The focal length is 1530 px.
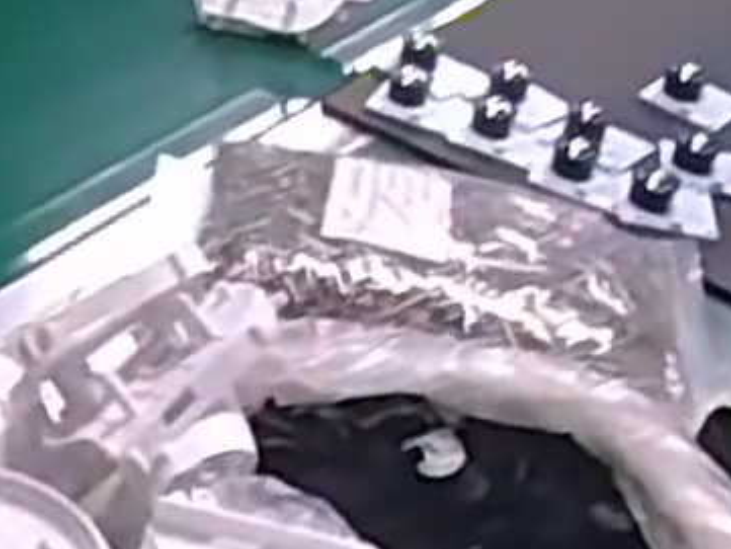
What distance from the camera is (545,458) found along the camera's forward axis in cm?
50.5

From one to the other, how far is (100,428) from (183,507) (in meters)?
0.083

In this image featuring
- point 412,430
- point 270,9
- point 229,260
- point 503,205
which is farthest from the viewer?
point 270,9

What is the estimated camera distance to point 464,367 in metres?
0.503

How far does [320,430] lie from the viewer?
0.498 meters

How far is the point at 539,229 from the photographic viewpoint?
65.7 centimetres

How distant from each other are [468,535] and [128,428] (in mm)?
122

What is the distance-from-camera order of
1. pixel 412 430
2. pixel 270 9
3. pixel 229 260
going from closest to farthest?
pixel 412 430
pixel 229 260
pixel 270 9

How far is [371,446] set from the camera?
49.0cm

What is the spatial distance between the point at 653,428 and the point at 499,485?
53 millimetres

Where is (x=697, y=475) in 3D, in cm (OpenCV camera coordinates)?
(10.2, 6.2, 48.0)

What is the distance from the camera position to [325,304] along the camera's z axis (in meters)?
0.585

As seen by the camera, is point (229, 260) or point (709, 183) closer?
point (229, 260)

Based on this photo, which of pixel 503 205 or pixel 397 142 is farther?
pixel 397 142

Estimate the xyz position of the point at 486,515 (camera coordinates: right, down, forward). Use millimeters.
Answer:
(40, 79, 504)

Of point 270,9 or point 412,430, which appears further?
point 270,9

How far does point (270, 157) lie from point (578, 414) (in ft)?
0.731

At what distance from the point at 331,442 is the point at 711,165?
355mm

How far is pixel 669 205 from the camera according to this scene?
2.442 feet

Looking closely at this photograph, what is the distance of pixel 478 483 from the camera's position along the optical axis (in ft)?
1.667

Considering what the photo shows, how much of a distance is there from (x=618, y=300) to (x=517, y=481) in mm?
161

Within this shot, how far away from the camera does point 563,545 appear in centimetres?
49.3

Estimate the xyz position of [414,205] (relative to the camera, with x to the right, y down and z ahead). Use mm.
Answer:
(19, -28, 629)
